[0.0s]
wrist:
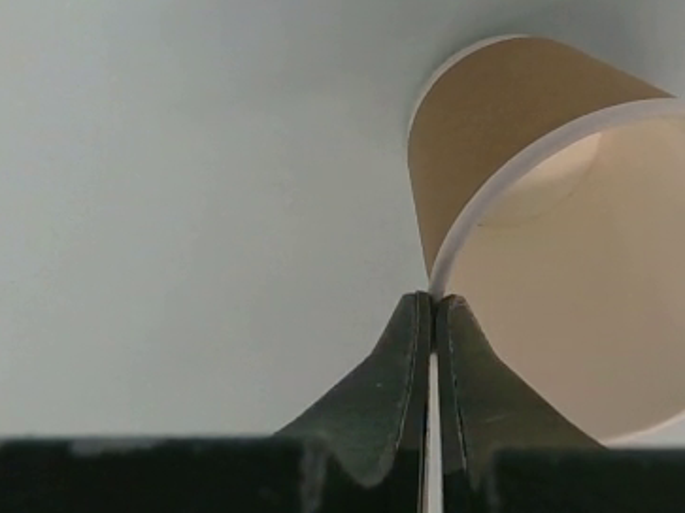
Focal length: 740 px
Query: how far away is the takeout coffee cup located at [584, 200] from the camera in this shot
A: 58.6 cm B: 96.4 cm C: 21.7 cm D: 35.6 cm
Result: C
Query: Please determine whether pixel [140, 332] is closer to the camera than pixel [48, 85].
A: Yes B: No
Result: B
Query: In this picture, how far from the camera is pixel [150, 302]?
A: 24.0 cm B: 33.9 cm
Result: A
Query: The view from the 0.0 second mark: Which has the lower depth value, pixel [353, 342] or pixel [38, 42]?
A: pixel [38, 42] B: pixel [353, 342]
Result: A
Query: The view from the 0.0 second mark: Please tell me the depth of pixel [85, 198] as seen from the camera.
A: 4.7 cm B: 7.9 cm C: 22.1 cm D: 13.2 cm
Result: C
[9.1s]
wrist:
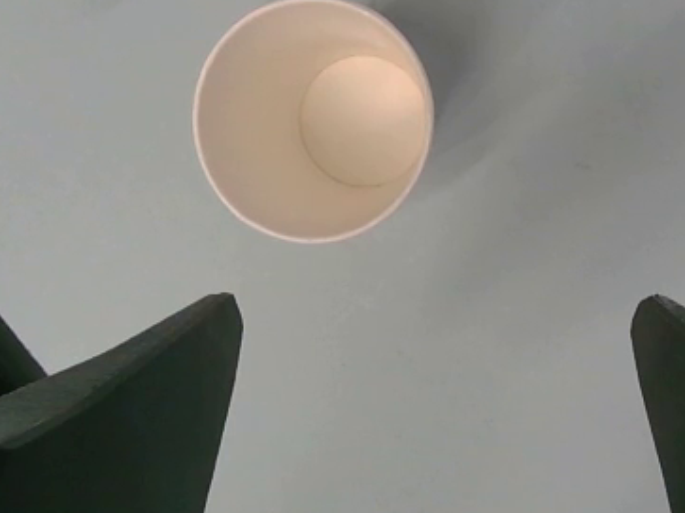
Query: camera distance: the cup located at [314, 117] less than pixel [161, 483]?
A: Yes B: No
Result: B
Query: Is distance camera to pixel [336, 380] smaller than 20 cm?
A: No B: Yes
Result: A
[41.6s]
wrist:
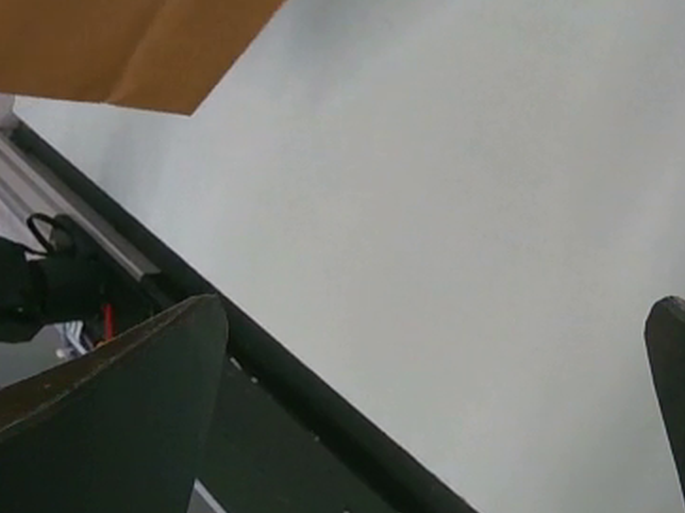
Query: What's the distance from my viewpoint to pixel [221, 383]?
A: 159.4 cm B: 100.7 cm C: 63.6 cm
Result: C
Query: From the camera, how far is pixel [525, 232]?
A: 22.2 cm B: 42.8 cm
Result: B
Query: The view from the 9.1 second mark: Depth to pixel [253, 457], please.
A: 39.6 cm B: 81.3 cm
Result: A
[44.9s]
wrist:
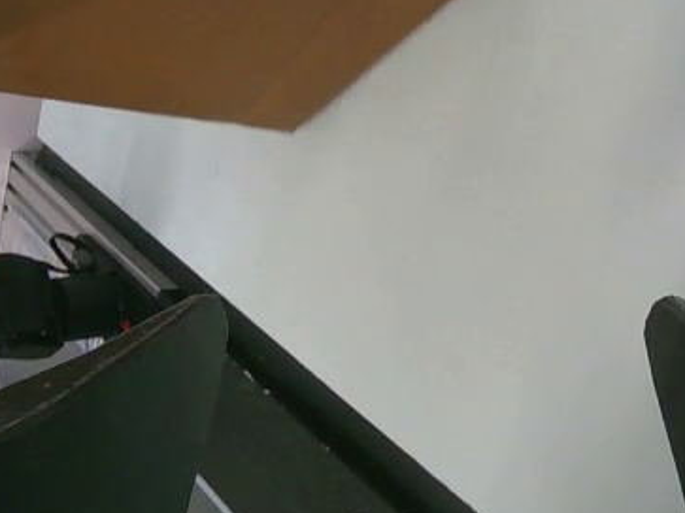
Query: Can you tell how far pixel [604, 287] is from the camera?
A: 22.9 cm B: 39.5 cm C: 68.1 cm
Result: B
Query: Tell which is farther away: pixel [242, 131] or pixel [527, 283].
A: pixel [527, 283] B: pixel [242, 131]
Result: B
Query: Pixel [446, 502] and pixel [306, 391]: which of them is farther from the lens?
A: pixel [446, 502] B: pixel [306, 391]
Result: B
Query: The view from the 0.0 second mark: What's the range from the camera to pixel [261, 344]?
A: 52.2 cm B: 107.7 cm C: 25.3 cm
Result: C
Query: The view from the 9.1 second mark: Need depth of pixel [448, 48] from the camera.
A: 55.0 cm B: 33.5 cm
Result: B
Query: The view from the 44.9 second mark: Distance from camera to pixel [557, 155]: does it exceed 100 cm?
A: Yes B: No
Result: B
